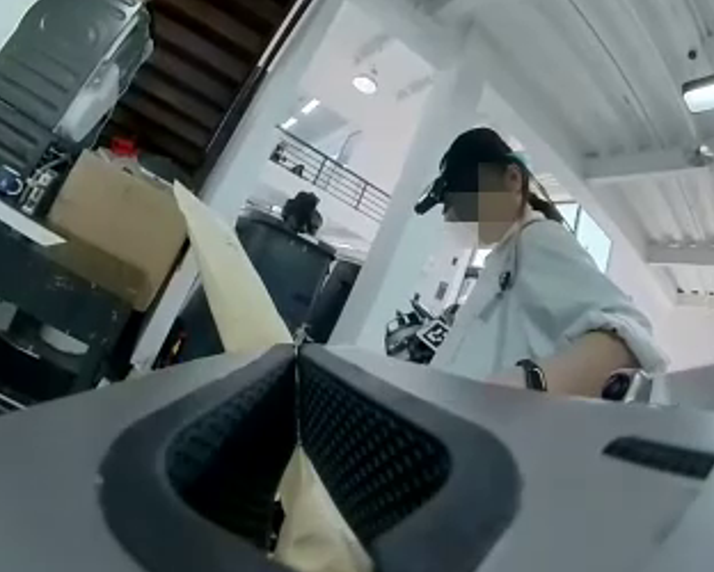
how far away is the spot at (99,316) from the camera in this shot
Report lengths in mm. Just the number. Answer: 709
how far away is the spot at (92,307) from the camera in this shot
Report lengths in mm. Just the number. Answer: 697
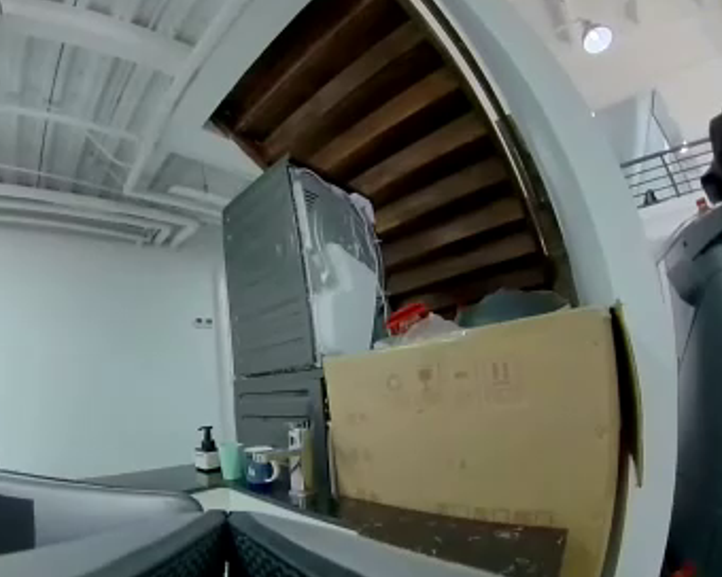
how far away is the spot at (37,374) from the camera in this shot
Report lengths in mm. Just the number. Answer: 1393
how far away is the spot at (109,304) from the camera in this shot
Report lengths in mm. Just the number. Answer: 2005
